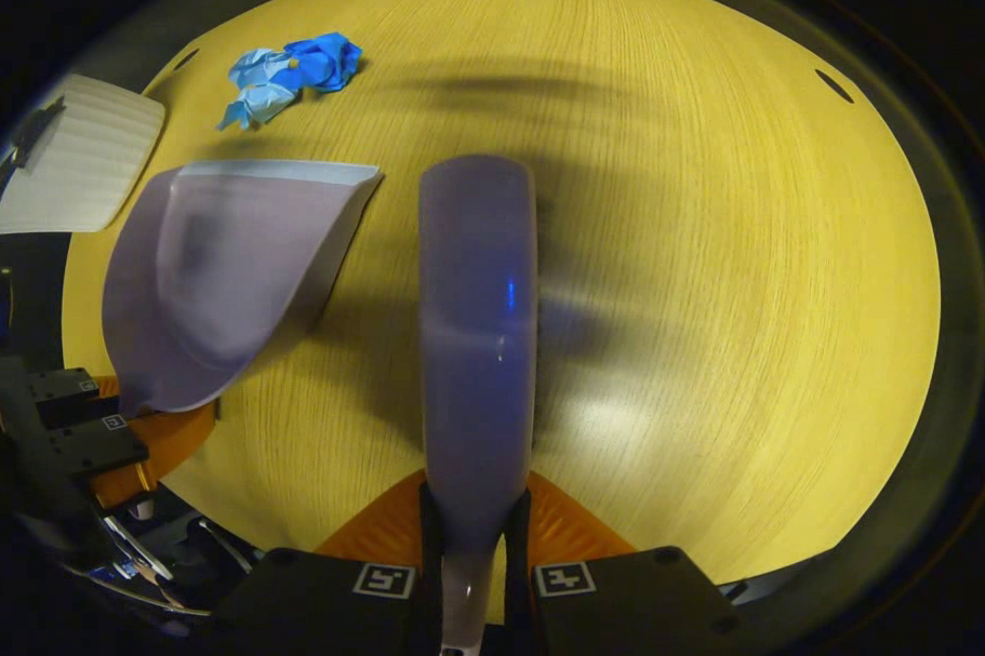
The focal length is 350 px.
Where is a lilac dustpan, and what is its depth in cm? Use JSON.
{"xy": [478, 237], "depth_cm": 9.1}
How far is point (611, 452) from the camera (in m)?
0.154
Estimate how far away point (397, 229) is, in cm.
16.1
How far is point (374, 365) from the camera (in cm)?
17.2
